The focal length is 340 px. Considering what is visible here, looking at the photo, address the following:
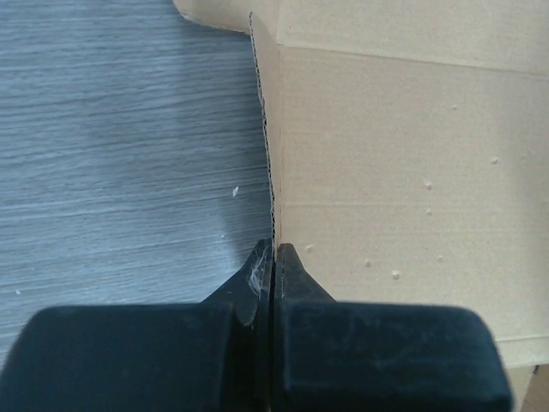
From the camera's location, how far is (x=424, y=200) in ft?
0.676

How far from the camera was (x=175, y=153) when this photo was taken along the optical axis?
180 mm

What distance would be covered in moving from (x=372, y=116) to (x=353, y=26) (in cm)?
4.8

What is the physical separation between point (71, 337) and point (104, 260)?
17.4cm

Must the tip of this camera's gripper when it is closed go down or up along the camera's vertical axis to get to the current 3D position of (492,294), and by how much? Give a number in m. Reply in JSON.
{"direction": "down", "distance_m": 0.045}

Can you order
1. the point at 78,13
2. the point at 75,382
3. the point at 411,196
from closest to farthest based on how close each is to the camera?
1. the point at 75,382
2. the point at 78,13
3. the point at 411,196

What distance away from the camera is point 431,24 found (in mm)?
181

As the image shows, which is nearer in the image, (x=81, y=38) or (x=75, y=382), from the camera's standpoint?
(x=75, y=382)

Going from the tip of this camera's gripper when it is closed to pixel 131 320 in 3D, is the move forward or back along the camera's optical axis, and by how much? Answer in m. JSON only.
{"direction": "back", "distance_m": 0.115}

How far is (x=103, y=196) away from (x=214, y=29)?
0.342 feet

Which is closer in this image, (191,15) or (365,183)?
(191,15)

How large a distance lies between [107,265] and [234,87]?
0.122 metres

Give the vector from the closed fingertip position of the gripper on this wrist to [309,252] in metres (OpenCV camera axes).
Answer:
(0.023, 0.010, 0.052)

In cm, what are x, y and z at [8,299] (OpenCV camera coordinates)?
(-14.7, 5.1, 18.4)

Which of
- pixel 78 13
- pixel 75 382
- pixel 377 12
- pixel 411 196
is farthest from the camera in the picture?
pixel 411 196

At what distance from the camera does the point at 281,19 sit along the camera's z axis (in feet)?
0.552

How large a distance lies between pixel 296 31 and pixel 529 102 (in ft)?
0.498

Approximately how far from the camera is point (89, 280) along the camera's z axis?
7.48 inches

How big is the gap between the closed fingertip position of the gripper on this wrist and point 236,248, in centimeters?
5.8

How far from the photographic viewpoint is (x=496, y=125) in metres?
0.204

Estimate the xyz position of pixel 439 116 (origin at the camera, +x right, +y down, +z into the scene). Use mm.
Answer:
(97, -53, 196)

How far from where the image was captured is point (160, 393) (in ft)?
0.098

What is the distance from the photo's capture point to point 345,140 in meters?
0.190

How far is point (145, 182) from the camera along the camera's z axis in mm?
181

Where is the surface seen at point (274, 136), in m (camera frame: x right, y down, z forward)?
(0.000, -0.037, 0.177)

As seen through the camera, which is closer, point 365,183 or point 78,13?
point 78,13

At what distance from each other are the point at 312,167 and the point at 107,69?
115 millimetres
